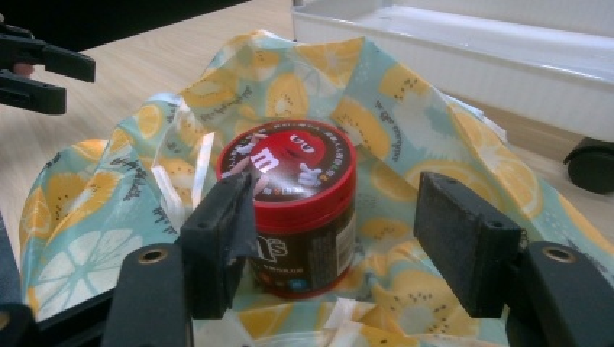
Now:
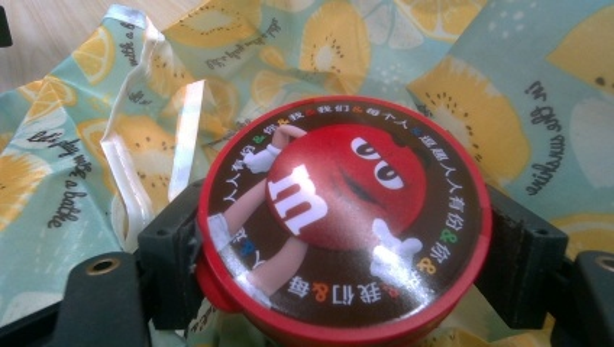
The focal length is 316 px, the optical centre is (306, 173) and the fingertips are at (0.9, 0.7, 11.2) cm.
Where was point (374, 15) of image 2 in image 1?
[307, 79]
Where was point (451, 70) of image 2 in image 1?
[345, 102]
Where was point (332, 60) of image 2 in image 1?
[285, 106]
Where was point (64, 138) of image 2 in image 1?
[130, 160]
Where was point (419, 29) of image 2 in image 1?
[333, 85]
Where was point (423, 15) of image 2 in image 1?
[332, 77]
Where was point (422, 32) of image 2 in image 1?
[335, 86]
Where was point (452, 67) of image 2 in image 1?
[345, 100]
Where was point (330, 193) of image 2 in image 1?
[280, 157]
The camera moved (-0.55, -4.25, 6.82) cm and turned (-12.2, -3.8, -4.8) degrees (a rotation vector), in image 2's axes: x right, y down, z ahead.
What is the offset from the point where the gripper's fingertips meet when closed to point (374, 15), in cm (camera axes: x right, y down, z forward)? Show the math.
In image 1: (307, 79)
Lens distortion: small
With the camera's turn undone = (307, 79) rotated by (12.2, 3.8, 4.8) degrees = (341, 0)
Shift in x = 341 - 374 = -33 px
Pixels from centre = 341 - 306 = 35 px
Depth = (focal length * move right - pixels from centre * move ahead) / shift = (316 * (-0.55) - 35 * 6.82) / (-33) = (-173.8 - 238.7) / (-33) = -412.5 / (-33) = 12.5 cm
Right of the camera = (x - centre x) * depth / focal length = (374 - 306) * 12.5 / 316 = 2.7 cm
Down from the camera = (y - centre y) * depth / focal length = (15 - 173) * 12.5 / 316 = -6.2 cm
Offset = (right, down, depth) - fingertips = (2.7, -6.2, 12.5) - (0.9, 0.7, 11.2) = (1.8, -6.9, 1.3) cm
Between the fingers? no
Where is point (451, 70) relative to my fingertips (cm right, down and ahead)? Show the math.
In image 1: (345, 102)
Lens distortion: small
With the camera's turn undone = (345, 102) rotated by (12.2, 3.8, 4.8) degrees = (380, 30)
Shift in x = 380 - 451 = -71 px
Pixels from centre = 380 - 306 = 74 px
Depth = (focal length * move right - pixels from centre * move ahead) / shift = (316 * (-0.55) - 74 * 6.82) / (-71) = (-173.8 - 504.68) / (-71) = -678.48 / (-71) = 9.6 cm
Right of the camera = (x - centre x) * depth / focal length = (451 - 306) * 9.6 / 316 = 4.4 cm
Down from the camera = (y - centre y) * depth / focal length = (70 - 173) * 9.6 / 316 = -3.1 cm
Offset = (right, down, depth) - fingertips = (4.4, -3.1, 9.6) - (0.9, 0.7, 11.2) = (3.5, -3.8, -1.6) cm
Between the fingers? no
